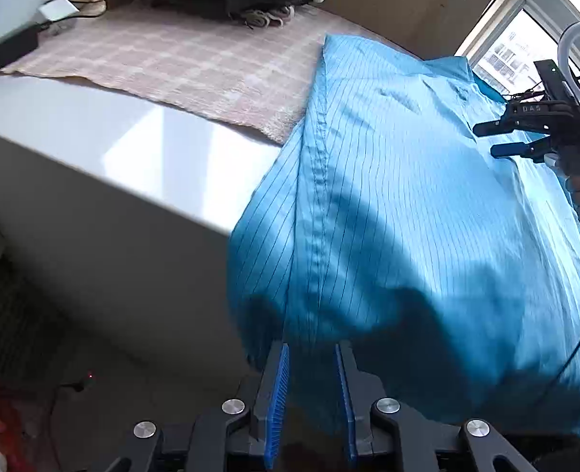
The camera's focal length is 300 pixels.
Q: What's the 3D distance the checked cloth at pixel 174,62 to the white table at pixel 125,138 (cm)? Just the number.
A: 11.1
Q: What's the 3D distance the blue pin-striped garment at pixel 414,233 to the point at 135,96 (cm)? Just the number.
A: 22.0
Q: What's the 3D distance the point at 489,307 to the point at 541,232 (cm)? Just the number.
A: 18.3
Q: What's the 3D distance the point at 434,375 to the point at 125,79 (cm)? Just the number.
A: 31.9
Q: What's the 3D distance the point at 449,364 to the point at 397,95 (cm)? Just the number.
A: 27.3
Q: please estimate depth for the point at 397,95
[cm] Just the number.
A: 28.5
